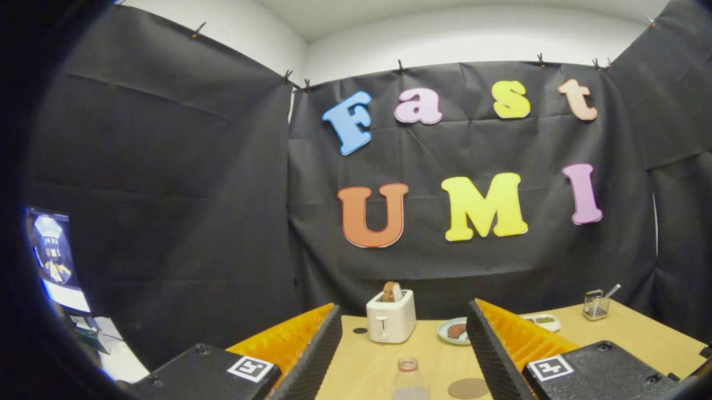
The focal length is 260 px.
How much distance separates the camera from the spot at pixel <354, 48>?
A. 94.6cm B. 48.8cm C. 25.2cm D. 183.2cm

D. 183.2cm

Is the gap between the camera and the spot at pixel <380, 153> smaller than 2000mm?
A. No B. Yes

B. Yes

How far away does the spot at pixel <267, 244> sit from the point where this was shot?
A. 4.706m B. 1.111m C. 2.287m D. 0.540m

B. 1.111m

